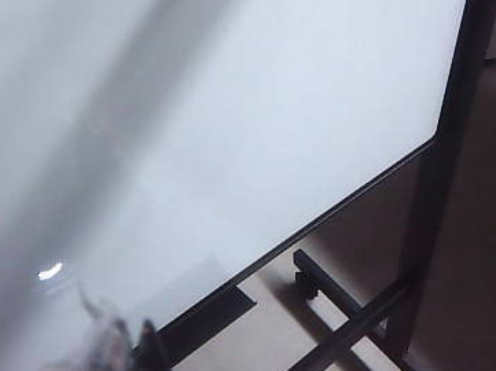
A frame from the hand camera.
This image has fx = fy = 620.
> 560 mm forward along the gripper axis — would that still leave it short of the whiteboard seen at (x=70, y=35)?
no
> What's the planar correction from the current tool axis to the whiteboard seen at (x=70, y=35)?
left by 64 mm, down by 67 mm
